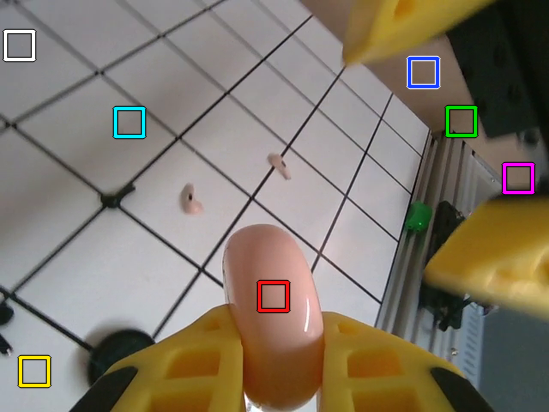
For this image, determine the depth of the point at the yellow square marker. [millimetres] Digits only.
227

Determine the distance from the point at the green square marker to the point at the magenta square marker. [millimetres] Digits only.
175

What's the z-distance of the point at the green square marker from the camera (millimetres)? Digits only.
672

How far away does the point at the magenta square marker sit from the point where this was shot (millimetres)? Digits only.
695

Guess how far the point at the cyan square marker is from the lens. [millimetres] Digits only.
334

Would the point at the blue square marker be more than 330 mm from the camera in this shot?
Yep

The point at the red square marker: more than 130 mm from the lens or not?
Nope

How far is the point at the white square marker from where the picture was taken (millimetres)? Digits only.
310

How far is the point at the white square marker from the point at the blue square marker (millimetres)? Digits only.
625

